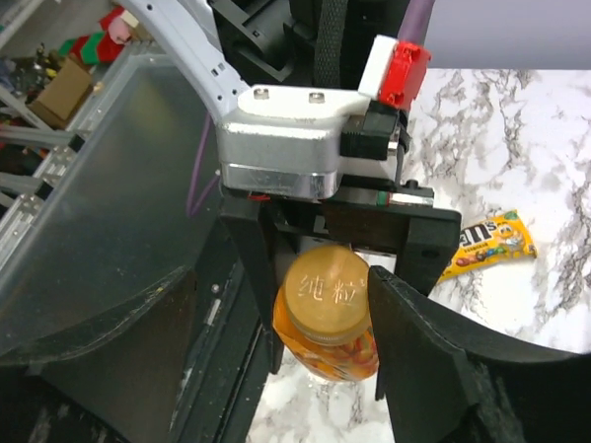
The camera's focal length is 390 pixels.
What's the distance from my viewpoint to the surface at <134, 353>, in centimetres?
9.0cm.
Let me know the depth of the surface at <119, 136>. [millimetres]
772mm.
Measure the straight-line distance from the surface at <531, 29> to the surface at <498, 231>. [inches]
13.1in.
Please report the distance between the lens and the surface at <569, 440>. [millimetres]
43mm.
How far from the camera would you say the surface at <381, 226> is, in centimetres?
18.3cm.
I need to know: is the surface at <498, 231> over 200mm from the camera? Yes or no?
Yes.
